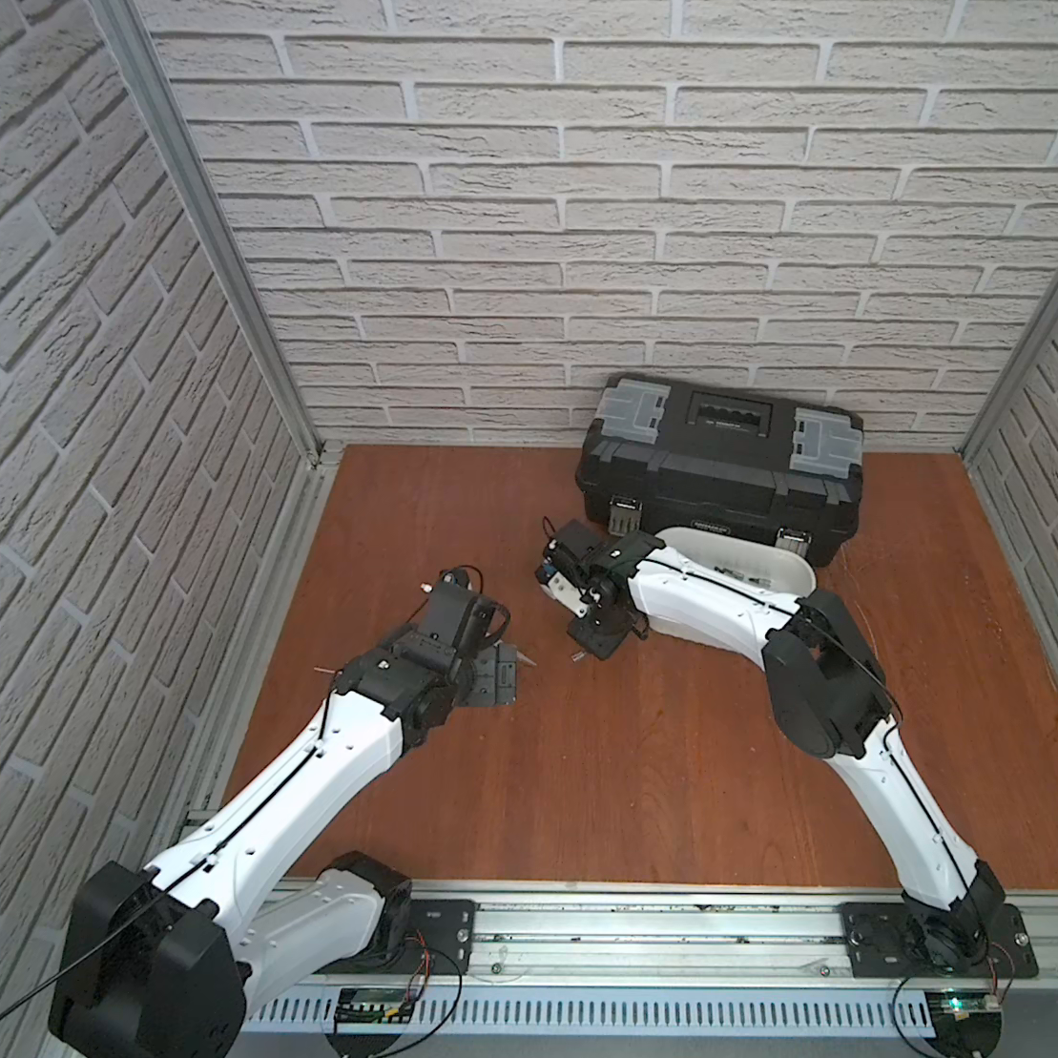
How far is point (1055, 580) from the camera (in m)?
1.036
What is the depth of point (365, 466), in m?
1.213
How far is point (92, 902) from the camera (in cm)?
40.1
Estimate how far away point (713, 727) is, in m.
0.913
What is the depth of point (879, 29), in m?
0.768
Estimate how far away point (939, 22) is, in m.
0.765
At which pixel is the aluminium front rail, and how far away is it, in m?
(297, 935), 0.534 m
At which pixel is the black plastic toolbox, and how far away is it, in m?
(658, 454), 0.978 m
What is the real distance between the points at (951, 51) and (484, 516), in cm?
86.9
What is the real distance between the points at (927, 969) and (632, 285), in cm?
91.9
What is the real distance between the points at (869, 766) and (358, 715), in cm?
43.8
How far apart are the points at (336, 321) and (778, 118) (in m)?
0.692
